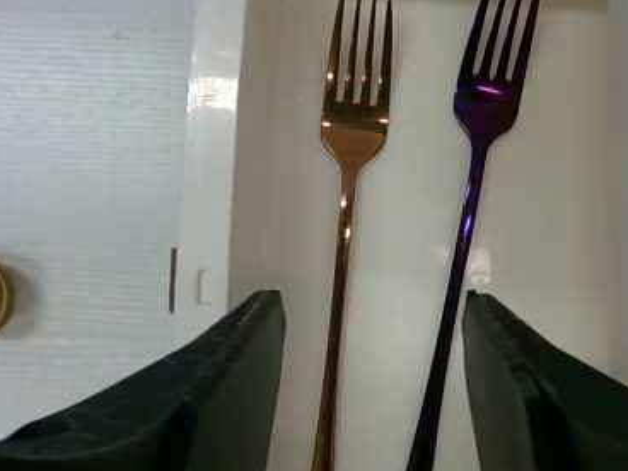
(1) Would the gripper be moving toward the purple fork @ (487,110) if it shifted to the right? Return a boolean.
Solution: True
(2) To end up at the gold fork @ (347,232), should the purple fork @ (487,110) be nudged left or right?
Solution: Left.
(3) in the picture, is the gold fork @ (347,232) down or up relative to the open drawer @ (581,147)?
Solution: Down.
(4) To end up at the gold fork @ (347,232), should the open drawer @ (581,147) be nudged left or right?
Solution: Left.
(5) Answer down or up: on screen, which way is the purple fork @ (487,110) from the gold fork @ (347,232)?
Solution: Up.
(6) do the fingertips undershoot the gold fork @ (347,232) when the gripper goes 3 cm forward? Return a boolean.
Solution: True
